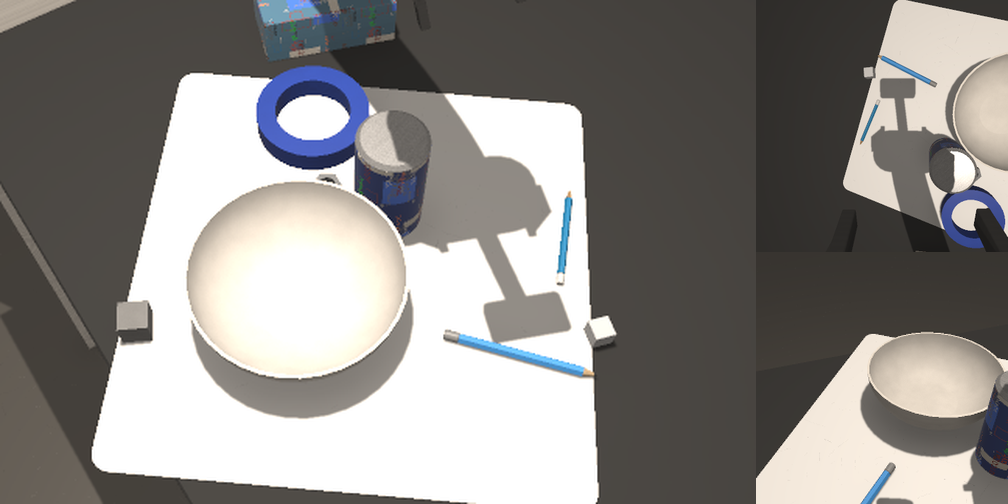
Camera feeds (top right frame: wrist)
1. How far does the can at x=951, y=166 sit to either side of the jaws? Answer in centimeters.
7 cm right
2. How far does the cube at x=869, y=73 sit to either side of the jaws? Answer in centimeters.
6 cm left
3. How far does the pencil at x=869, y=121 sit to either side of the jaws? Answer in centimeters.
6 cm left
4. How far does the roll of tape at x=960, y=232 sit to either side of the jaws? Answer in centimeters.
12 cm right
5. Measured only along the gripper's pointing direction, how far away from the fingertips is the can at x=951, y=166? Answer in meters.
about 0.15 m
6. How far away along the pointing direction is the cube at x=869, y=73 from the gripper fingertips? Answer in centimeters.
about 32 cm
